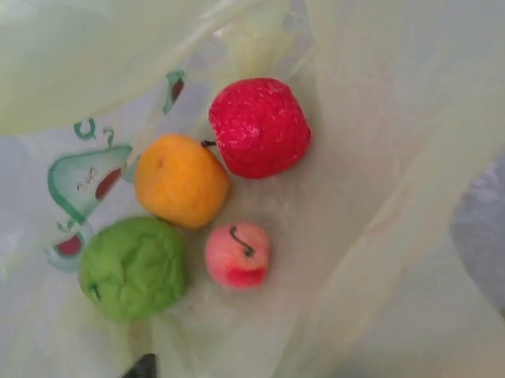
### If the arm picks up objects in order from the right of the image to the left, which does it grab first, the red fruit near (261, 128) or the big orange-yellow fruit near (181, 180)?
the red fruit

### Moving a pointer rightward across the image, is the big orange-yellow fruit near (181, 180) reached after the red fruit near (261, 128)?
no

